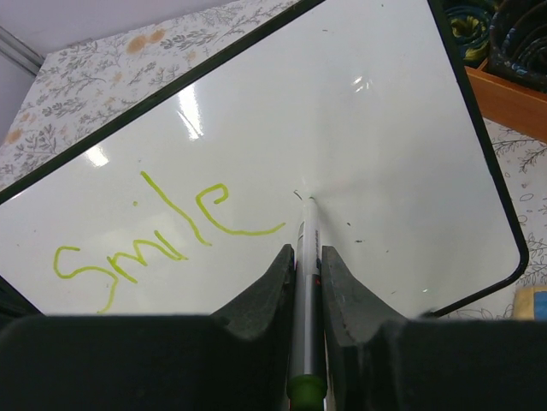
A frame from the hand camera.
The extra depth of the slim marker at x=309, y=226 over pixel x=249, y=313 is 0.09 m.
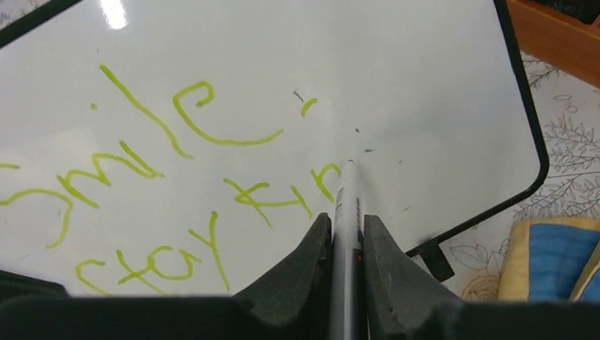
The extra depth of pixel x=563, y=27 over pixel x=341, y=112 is 0.04 m.
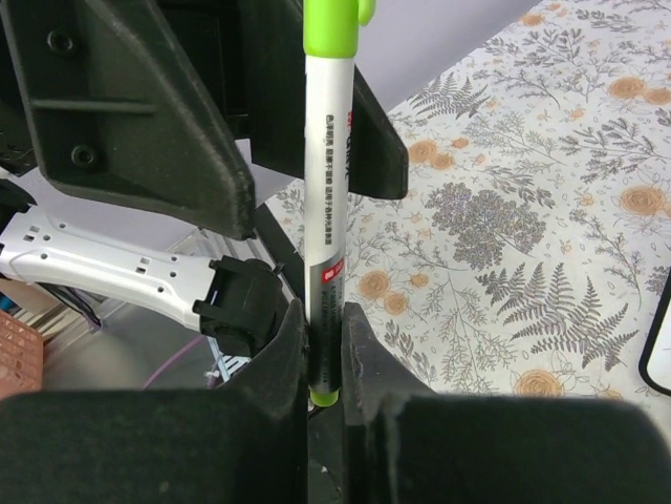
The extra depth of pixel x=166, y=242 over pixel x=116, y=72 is 0.63 m.
